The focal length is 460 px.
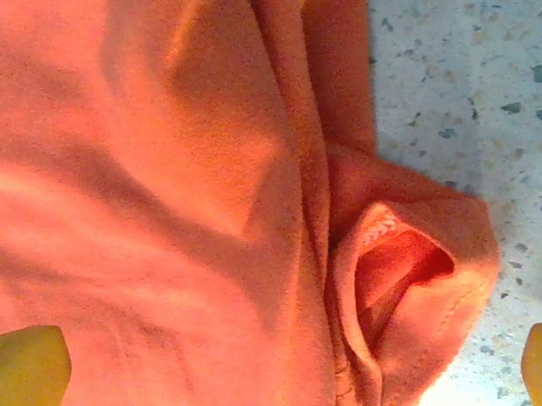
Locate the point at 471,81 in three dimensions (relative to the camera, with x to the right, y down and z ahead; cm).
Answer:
(4.4, -2.7, 9.8)

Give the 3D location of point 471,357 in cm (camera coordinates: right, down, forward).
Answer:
(4.9, 3.8, 11.2)

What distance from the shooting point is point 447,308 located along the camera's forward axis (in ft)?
0.343

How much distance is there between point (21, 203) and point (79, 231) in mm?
21

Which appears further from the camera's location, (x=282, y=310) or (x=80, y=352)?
(x=80, y=352)

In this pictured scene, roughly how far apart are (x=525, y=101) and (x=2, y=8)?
0.423 feet

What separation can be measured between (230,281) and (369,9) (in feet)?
0.234

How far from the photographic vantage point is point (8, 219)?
0.437 ft

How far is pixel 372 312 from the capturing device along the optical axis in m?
0.113

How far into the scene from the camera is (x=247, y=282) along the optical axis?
10.8cm

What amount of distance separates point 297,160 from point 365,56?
3.0cm

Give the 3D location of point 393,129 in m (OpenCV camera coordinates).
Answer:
(0.029, -0.018, 0.107)

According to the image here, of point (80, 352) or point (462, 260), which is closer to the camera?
point (462, 260)

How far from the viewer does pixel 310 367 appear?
0.111m

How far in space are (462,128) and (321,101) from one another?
0.033 meters

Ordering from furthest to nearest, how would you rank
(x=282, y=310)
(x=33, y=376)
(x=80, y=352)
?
(x=80, y=352) → (x=282, y=310) → (x=33, y=376)

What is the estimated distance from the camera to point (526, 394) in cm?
10.9

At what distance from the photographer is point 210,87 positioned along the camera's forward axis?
97 millimetres

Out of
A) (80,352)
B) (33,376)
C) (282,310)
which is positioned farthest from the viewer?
(80,352)

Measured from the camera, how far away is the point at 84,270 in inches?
5.02

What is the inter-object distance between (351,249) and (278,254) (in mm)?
17

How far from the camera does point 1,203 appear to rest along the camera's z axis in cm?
13.2

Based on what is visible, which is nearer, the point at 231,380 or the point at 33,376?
the point at 33,376
